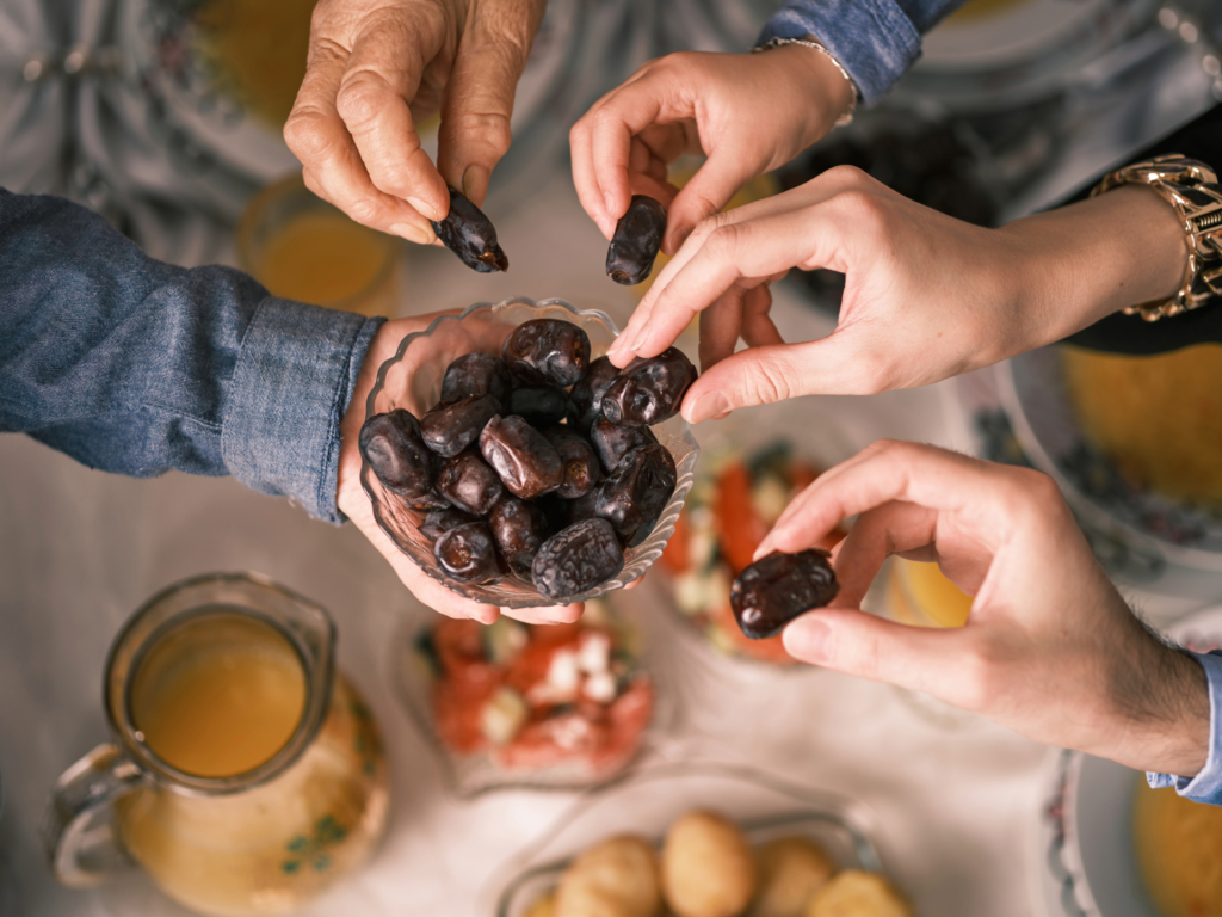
**The pile of dates at (535, 460) to the dark brown date at (781, 591), how far? Answer in a sentence.**
The distance from the pile of dates at (535, 460) to the dark brown date at (781, 591) is 9.3 cm.

**Given 84 cm, is the glass bowl at (424, 394) nearer the camera than that? (Y/N)**
Y

**Figure out whether the dark brown date at (781, 591) or point (850, 145) is nearer the camera. Answer in a sentence.**
Depth-wise, of point (850, 145) and the dark brown date at (781, 591), the nearer is the dark brown date at (781, 591).

**If you stretched a string from the blue denim cuff at (295, 401) straight to point (1136, 196), how long would it be? Answer in a sentence.**
Measured point to point, the blue denim cuff at (295, 401) and point (1136, 196) are 34.5 cm apart.

**Camera-to-pile of dates range? Answer in a sentence.**
Along the camera's viewing axis, the pile of dates is 38.1 cm out.

**How far away from the viewer does point (1136, 196) sit? Tell me briefly.**
The picture puts point (1136, 196) at a depth of 45.8 cm.

